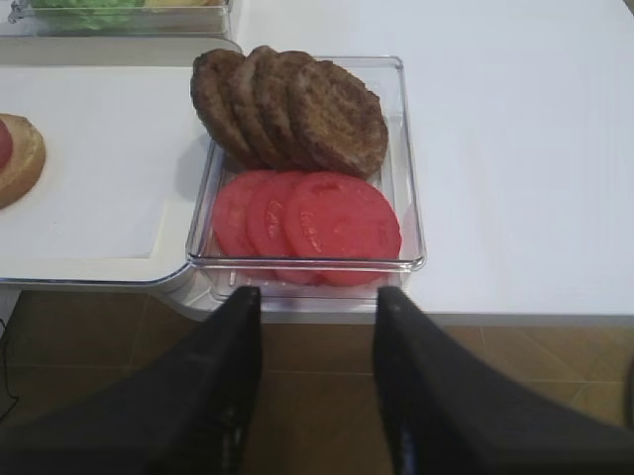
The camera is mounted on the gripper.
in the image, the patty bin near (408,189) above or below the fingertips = Above.
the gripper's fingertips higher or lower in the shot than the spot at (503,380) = Higher.
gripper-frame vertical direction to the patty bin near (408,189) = Down.
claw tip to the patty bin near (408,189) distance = 25.2 centimetres.
